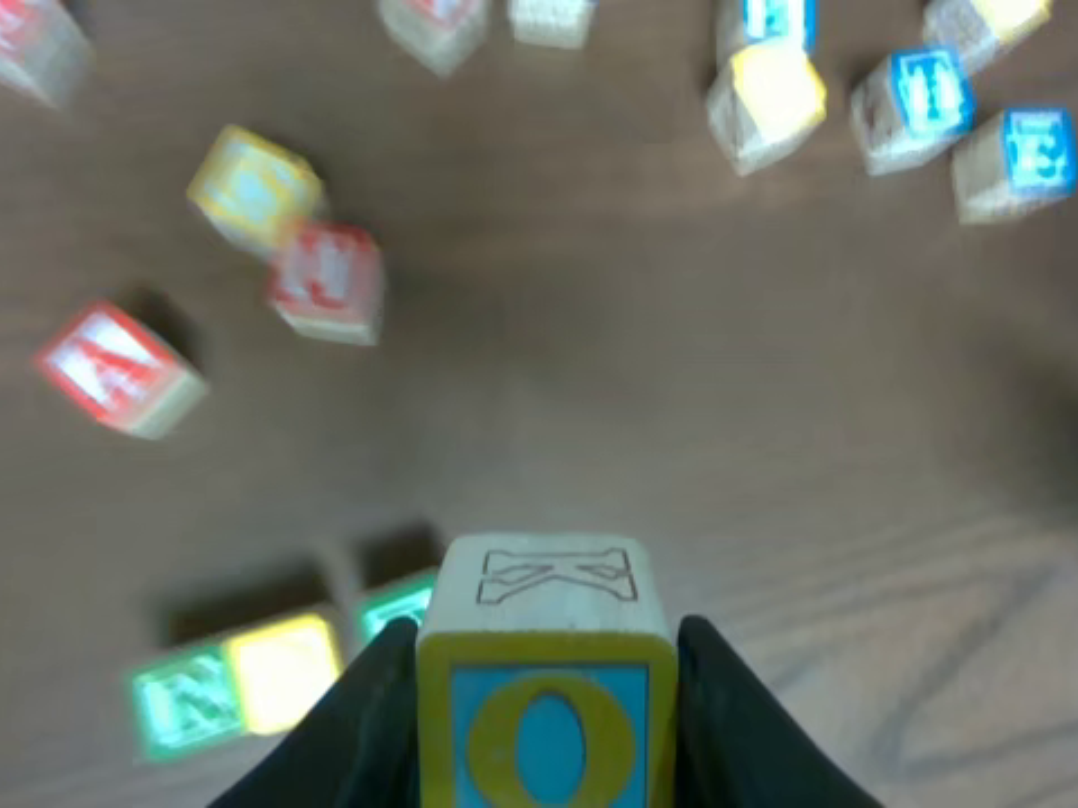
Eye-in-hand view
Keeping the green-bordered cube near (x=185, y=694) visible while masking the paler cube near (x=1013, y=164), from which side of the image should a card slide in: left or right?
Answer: Right
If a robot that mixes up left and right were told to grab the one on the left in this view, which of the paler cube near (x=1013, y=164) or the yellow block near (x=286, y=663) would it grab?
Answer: The paler cube
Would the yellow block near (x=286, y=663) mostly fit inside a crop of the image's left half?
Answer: Yes
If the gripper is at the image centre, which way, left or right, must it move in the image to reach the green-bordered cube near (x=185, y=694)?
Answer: Left
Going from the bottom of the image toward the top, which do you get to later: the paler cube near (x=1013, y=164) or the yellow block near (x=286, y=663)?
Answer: The paler cube
